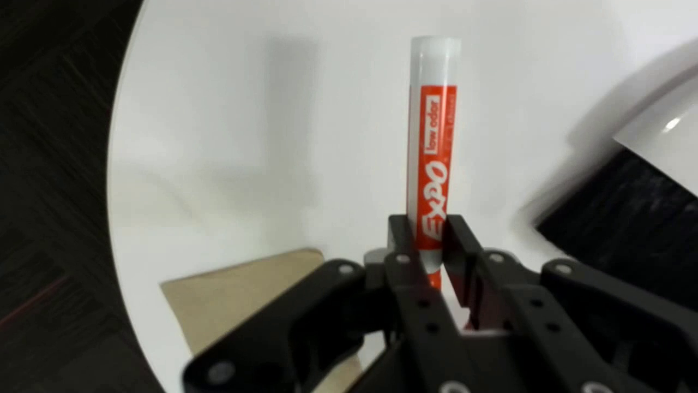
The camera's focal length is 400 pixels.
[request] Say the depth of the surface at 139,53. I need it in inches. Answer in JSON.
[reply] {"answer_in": 8.0}
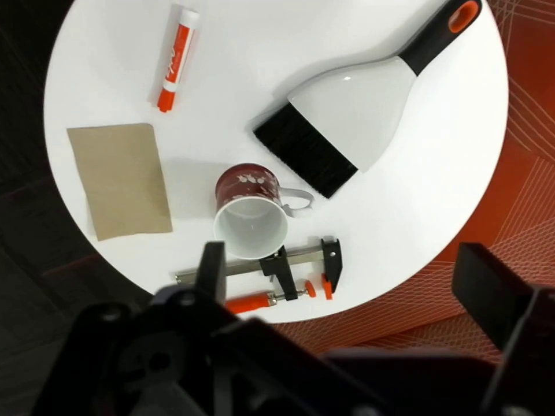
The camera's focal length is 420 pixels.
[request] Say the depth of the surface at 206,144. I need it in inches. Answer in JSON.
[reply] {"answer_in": 21.7}
